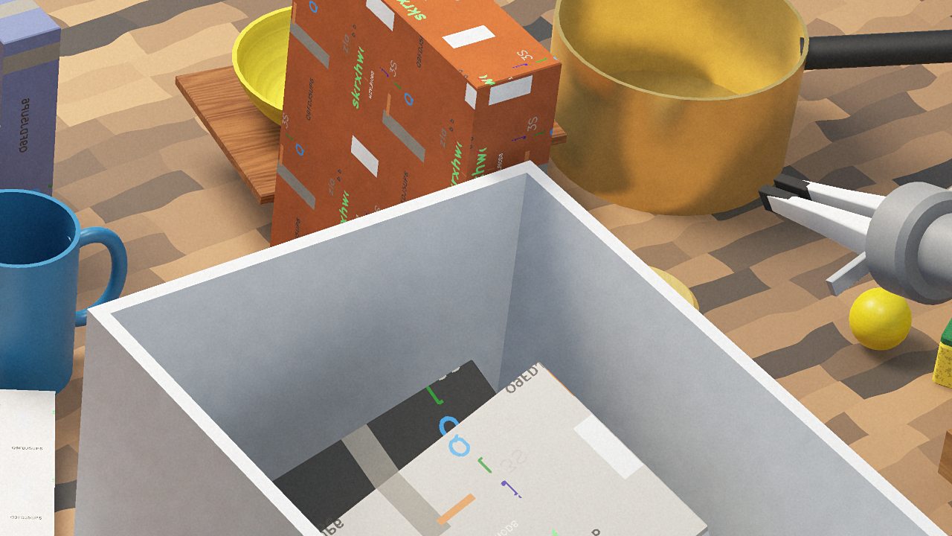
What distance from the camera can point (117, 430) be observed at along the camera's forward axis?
239.4 centimetres

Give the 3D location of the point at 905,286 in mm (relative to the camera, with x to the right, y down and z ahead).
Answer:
(243, 11, 2475)

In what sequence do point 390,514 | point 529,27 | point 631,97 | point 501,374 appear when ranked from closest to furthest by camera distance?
point 390,514, point 501,374, point 631,97, point 529,27

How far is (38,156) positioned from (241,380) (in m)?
0.32

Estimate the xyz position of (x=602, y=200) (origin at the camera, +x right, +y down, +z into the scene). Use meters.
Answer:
(0.083, -0.044, 2.886)

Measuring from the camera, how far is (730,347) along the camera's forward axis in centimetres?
241.3

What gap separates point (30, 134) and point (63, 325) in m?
0.14

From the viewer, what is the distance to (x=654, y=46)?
299.5 centimetres

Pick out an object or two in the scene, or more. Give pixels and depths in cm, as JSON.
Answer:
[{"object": "ball", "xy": [880, 319], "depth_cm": 276.1}, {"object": "mug", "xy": [44, 288], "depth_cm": 260.7}]

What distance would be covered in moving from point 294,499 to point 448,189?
0.677 feet

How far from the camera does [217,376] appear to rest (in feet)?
8.08

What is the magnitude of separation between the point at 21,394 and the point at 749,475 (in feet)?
1.53

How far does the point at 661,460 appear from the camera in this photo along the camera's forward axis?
2.50 m

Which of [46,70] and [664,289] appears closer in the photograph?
[664,289]

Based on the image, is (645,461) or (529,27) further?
(529,27)

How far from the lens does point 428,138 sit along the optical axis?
8.373 ft

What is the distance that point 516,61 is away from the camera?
251.4cm

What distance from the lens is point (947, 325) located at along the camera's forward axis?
108.39 inches
